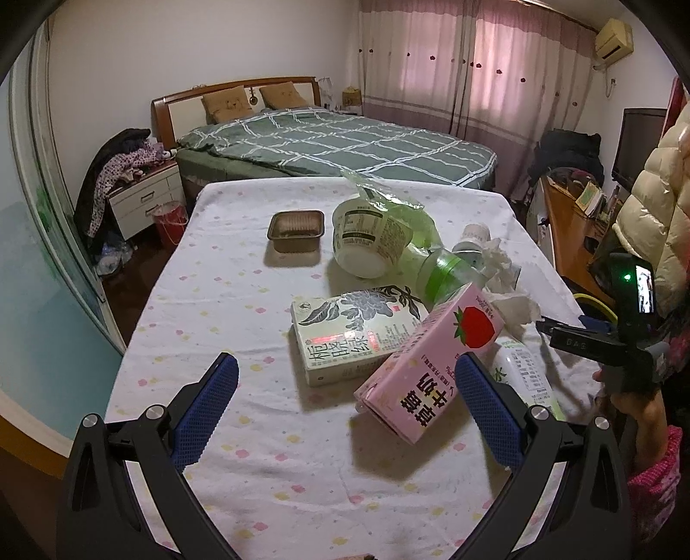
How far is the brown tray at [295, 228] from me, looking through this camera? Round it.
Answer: approx. 0.37 metres
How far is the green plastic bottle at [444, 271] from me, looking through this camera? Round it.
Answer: approx. 0.25 metres
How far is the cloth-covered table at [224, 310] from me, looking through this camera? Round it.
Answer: approx. 0.26 metres
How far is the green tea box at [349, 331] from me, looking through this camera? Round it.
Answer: approx. 0.21 metres
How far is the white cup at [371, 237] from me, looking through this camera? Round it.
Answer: approx. 0.26 metres
